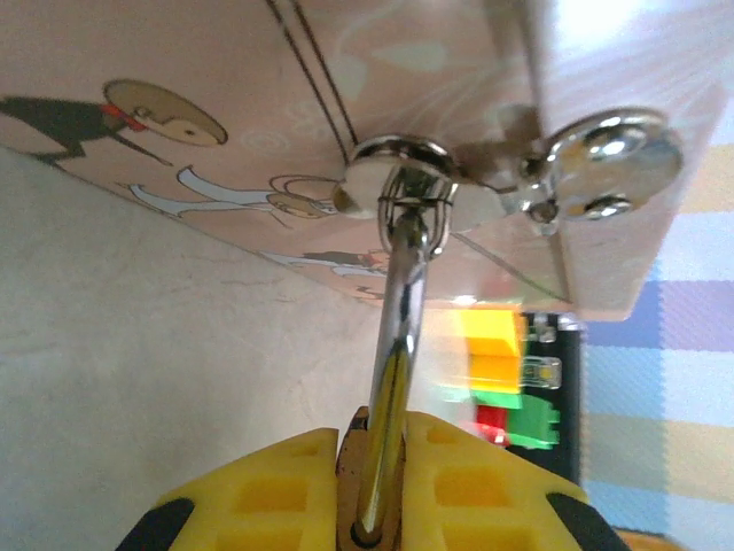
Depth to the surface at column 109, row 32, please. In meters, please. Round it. The depth is 0.04 meters.
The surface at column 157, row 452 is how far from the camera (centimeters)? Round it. The camera is 9 centimeters from the surface at column 157, row 452.
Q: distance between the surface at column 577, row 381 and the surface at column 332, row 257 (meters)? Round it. Looks like 0.36 meters.
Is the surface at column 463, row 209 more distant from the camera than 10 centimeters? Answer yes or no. No.
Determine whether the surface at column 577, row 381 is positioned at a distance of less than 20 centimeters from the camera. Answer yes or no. No.
